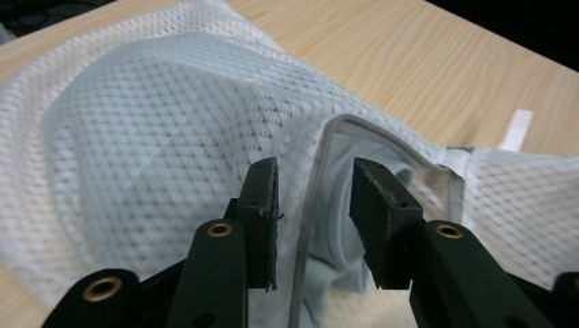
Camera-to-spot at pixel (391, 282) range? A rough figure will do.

Looks like 0.08 m.

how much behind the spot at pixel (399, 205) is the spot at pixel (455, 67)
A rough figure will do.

The spot at pixel (455, 67) is farther by 0.22 m.

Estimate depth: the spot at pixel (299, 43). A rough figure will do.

0.29 m.

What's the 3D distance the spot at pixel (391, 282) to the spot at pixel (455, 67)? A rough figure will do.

Around 0.29 m.

